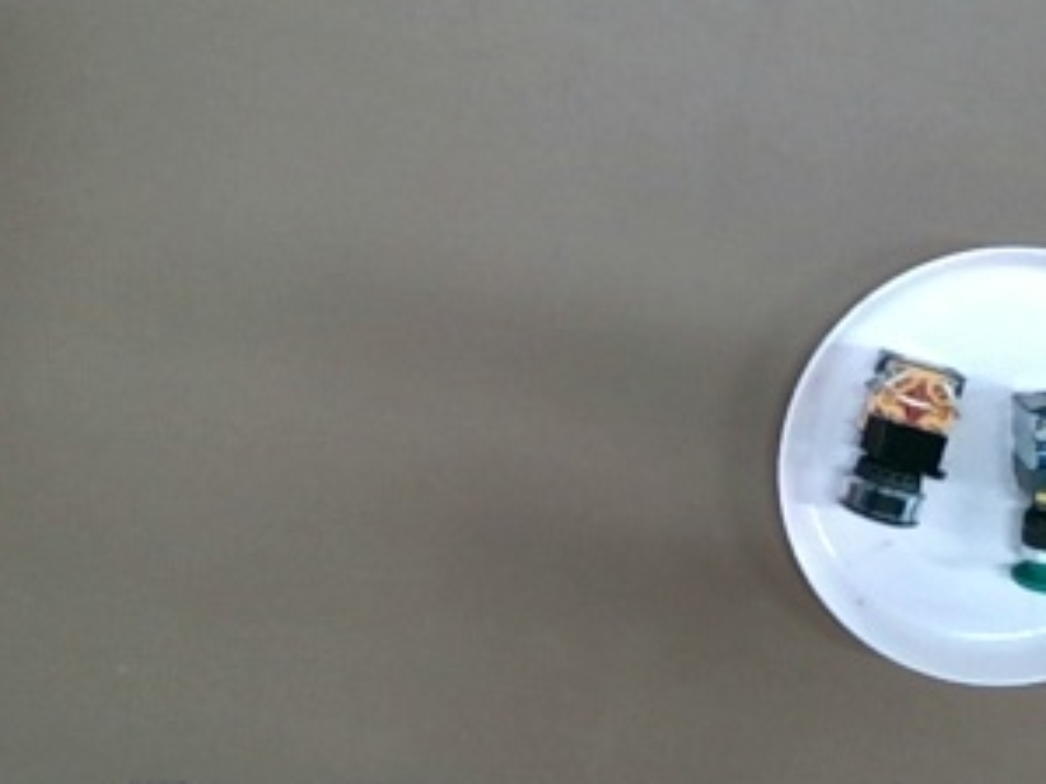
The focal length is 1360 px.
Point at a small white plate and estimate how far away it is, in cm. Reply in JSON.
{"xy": [1019, 316], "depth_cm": 56.1}
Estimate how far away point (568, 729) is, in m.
0.599
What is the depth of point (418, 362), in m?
0.575
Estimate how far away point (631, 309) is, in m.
0.570
